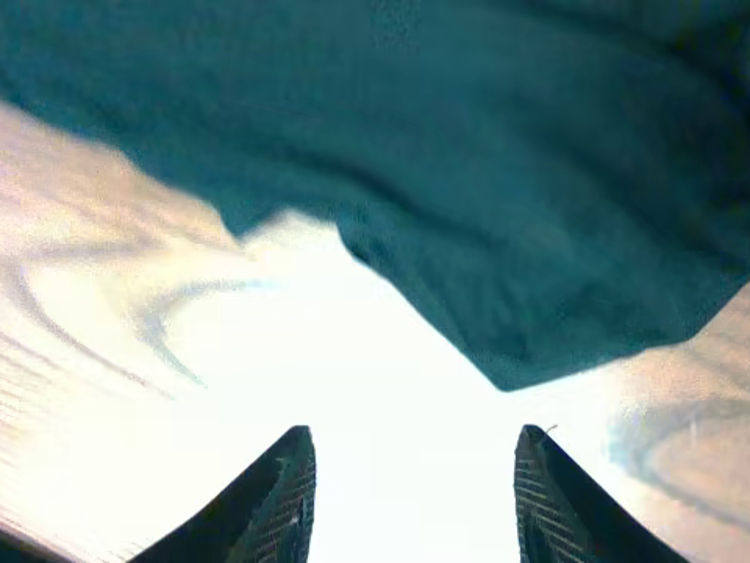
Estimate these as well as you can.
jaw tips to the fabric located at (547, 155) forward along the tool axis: 5.1 in
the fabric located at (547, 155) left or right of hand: right
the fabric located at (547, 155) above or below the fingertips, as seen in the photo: above
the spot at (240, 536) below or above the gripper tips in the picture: below
